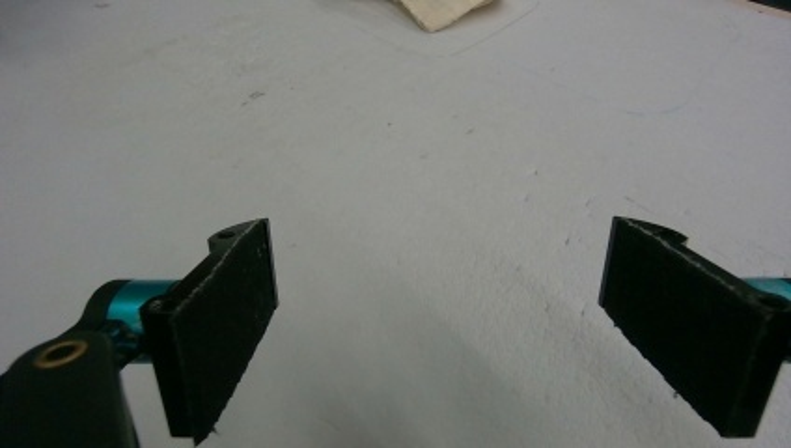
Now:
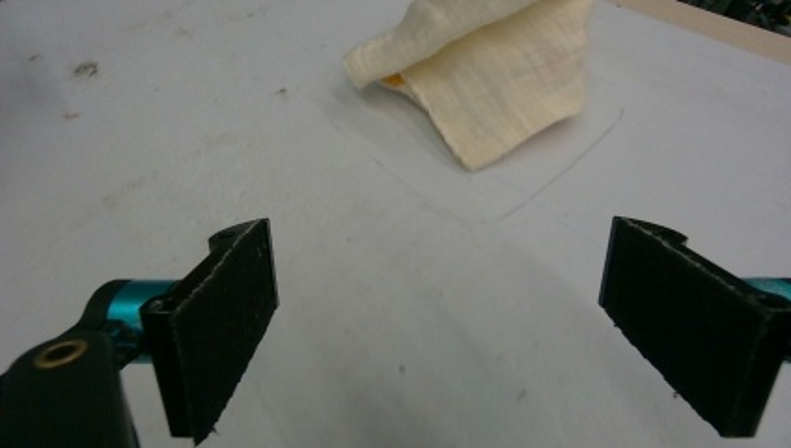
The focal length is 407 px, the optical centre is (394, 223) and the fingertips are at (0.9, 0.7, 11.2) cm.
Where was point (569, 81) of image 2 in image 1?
out of view
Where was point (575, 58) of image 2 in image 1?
out of view
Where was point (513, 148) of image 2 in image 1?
[461, 16]
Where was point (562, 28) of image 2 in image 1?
out of view
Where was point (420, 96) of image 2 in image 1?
out of view
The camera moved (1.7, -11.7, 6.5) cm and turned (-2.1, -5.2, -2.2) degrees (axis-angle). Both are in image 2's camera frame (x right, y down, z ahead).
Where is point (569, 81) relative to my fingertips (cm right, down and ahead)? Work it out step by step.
Match in image 1: out of view, so can't triangulate
Depth by eye ≈ 21.6 cm
Right of the camera = (x - centre x) × depth / focal length = (569 - 394) × 21.6 / 407 = 9.3 cm
Down from the camera = (y - centre y) × depth / focal length = (81 - 223) × 21.6 / 407 = -7.5 cm
Offset = (right, down, depth) - fingertips = (9.3, -7.5, 21.6) - (0.9, 0.7, 11.2) = (8.4, -8.2, 10.4) cm
If I closed now, would that point be between the fingertips? no
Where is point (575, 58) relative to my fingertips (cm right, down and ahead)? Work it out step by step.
Match in image 1: out of view, so can't triangulate
Depth by eye ≈ 21.2 cm
Right of the camera = (x - centre x) × depth / focal length = (575 - 394) × 21.2 / 407 = 9.4 cm
Down from the camera = (y - centre y) × depth / focal length = (58 - 223) × 21.2 / 407 = -8.6 cm
Offset = (right, down, depth) - fingertips = (9.4, -8.6, 21.2) - (0.9, 0.7, 11.2) = (8.5, -9.3, 10.0) cm
If I closed now, would that point be between the fingertips? no
